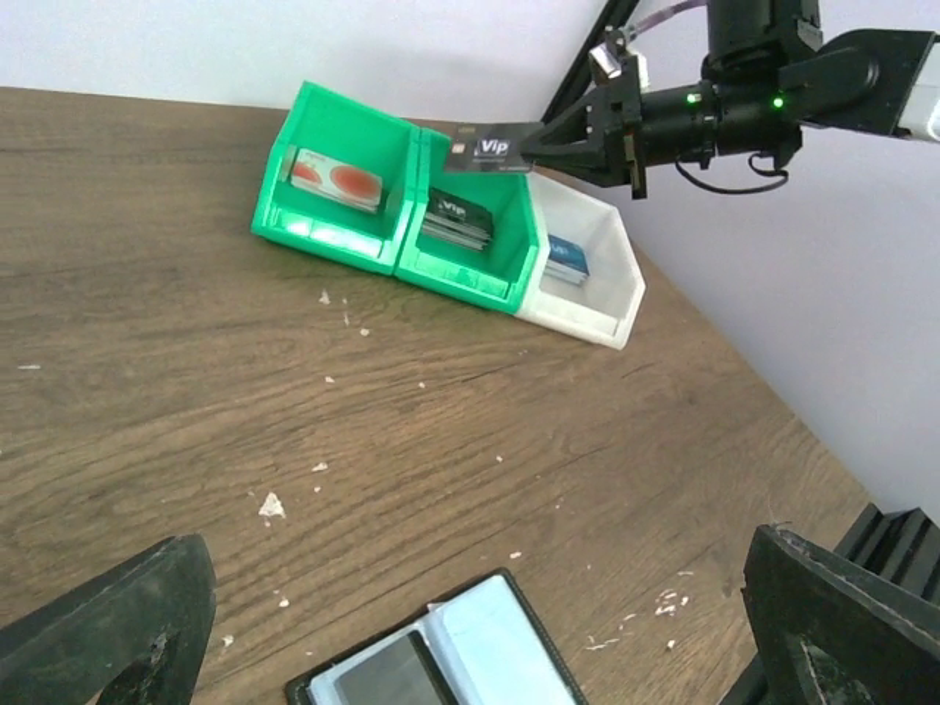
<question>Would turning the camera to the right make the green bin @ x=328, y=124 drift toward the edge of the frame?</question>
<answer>Yes.</answer>
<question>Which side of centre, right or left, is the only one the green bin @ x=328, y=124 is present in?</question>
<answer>Left.</answer>
